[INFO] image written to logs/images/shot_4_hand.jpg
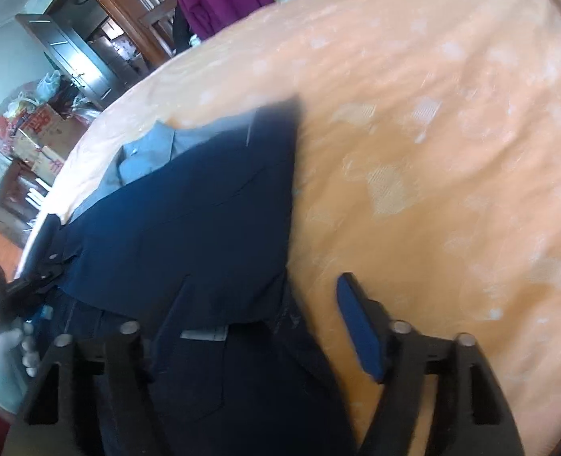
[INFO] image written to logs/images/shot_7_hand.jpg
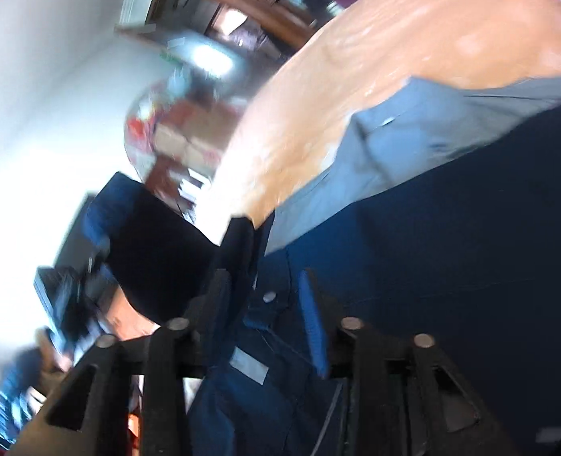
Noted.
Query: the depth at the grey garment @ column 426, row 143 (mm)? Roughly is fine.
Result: 186 millimetres
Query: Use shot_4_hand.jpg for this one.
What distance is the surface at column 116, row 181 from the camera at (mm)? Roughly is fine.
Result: 313 millimetres
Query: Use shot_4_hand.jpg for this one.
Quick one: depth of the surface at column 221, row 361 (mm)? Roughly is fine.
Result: 126 millimetres
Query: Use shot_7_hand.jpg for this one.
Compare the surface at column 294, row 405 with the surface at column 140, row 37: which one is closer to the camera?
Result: the surface at column 294, row 405
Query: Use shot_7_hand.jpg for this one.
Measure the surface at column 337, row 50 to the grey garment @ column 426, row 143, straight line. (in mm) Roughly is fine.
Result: 479 millimetres
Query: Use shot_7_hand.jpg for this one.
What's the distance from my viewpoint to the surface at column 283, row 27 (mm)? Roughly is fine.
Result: 1402 millimetres
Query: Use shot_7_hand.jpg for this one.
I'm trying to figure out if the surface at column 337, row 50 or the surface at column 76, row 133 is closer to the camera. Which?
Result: the surface at column 337, row 50
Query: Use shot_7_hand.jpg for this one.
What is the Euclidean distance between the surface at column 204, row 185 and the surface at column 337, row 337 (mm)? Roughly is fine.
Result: 1666 millimetres
